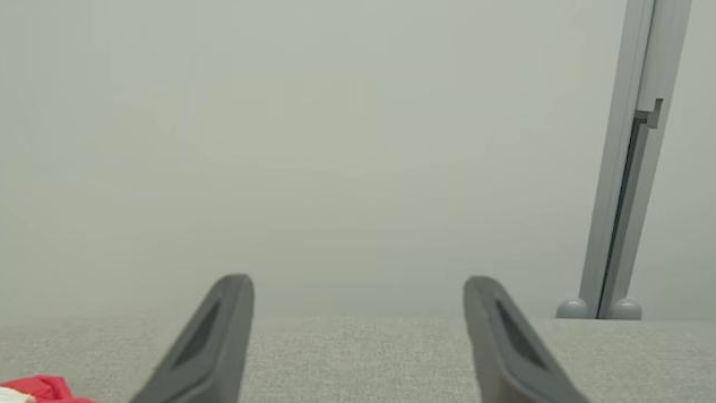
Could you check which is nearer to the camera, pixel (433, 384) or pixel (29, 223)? The nearer one is pixel (433, 384).
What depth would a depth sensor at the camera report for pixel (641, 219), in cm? Around 67.8 cm.
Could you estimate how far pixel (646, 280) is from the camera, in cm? About 70.1 cm from the camera.
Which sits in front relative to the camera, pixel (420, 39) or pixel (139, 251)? Pixel (420, 39) is closest.
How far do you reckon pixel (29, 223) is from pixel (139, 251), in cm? Looks like 14.8 cm.
